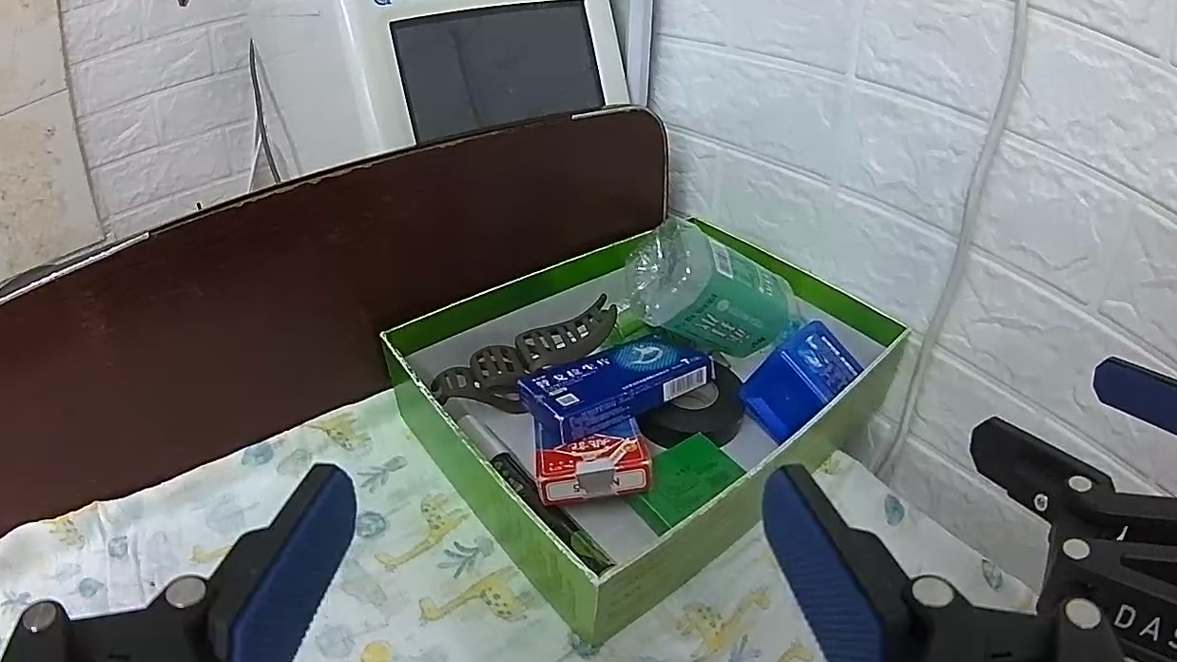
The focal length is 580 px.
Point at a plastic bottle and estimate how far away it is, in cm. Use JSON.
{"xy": [693, 287], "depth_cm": 32.6}
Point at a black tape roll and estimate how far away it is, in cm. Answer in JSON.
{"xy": [687, 416], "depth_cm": 35.2}
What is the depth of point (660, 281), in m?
0.339
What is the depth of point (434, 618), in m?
0.259
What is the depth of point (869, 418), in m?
0.393
